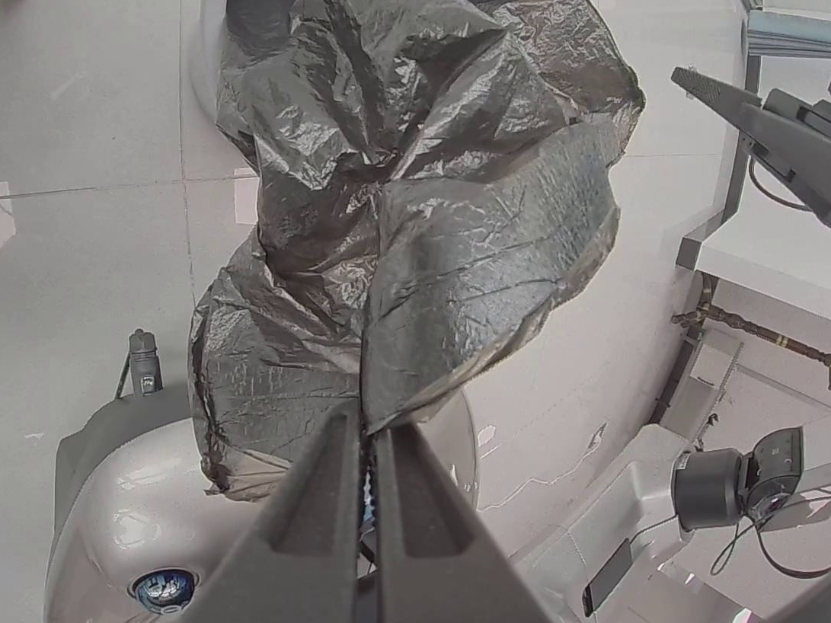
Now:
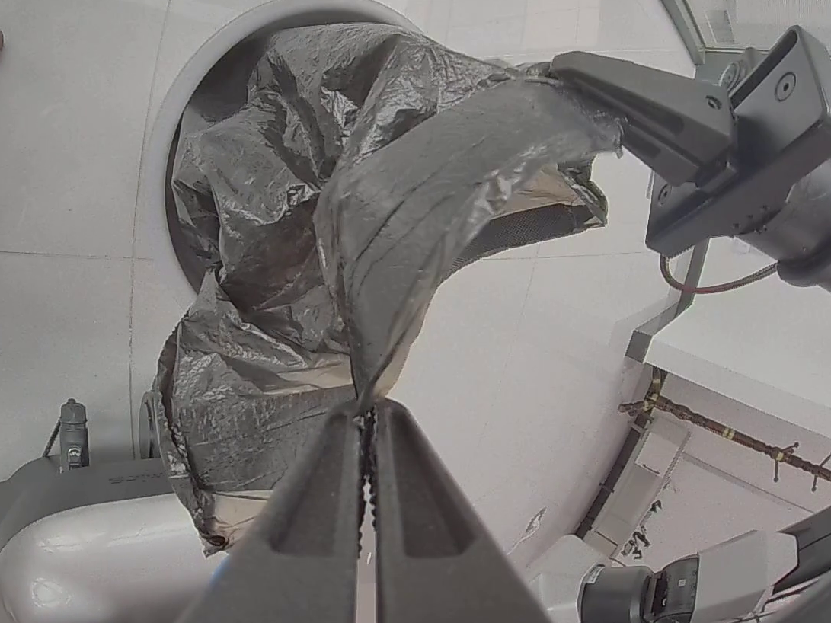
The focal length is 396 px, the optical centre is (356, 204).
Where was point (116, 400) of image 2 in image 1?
[181, 331]
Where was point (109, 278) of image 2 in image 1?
[162, 203]
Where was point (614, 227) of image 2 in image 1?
[656, 127]
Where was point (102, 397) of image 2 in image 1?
[168, 329]
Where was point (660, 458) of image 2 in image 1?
[714, 370]
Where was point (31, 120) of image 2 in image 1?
[63, 54]
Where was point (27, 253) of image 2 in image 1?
[75, 189]
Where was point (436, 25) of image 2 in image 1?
out of view
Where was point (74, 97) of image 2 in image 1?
[104, 25]
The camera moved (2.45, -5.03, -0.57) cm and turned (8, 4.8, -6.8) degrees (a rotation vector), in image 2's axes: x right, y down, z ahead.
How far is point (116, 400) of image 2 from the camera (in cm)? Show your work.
Same point in image 1: (181, 331)
Lens distortion: too large to triangulate
Depth ≈ 38.0 cm
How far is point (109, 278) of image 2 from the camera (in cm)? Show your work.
Same point in image 1: (162, 203)
Lens distortion: too large to triangulate
Depth ≈ 36.2 cm
